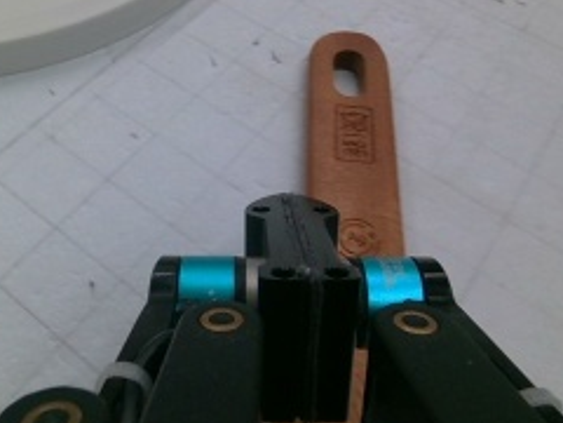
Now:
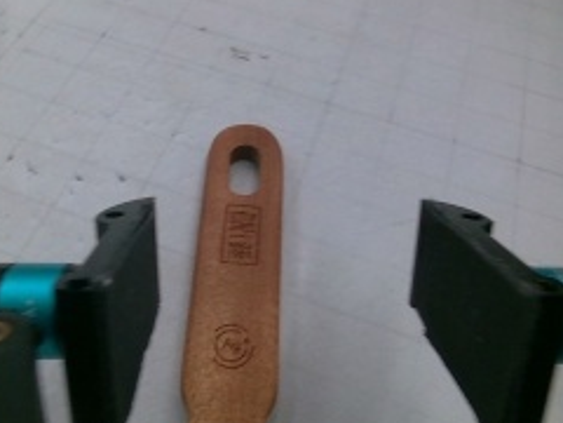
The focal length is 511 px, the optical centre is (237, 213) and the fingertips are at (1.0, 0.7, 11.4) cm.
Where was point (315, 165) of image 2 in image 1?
out of view
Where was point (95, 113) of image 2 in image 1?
[341, 21]
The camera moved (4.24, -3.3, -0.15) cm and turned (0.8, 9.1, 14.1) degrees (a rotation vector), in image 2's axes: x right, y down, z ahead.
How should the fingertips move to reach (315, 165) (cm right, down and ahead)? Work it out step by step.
Match in image 1: out of view, so can't triangulate
Depth ≈ 17.8 cm
Right of the camera = (x − centre x) × depth / focal length = (315 − 237) × 17.8 / 511 = 2.7 cm
Down from the camera = (y − centre y) × depth / focal length = (165 − 213) × 17.8 / 511 = -1.7 cm
Offset = (right, down, depth) − fingertips = (2.7, -1.7, 17.8) − (1.0, 0.7, 11.4) = (1.7, -2.4, 6.4) cm
Between the fingers? no
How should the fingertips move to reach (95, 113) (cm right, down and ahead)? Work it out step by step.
Match in image 1: (341, 21)
Lens distortion: small
With the camera's turn undone = (341, 21) rotated by (-0.8, -9.1, -14.1) degrees = (211, 22)
Disparity in x = 211 − 95 = 116 px
Pixels from centre = 211 − 237 = -26 px
Depth = (focal length × move right − pixels from centre × move ahead) / disparity = (511 × 4.24 − (-26) × (-0.15)) / 116 = (2166.64 − 3.9) / 116 = 2162.74 / 116 = 18.6 cm
Right of the camera = (x − centre x) × depth / focal length = (95 − 237) × 18.6 / 511 = -5.2 cm
Down from the camera = (y − centre y) × depth / focal length = (113 − 213) × 18.6 / 511 = -3.6 cm
Offset = (right, down, depth) − fingertips = (-5.2, -3.6, 18.6) − (1.0, 0.7, 11.4) = (-6.2, -4.3, 7.2) cm
Between the fingers? no
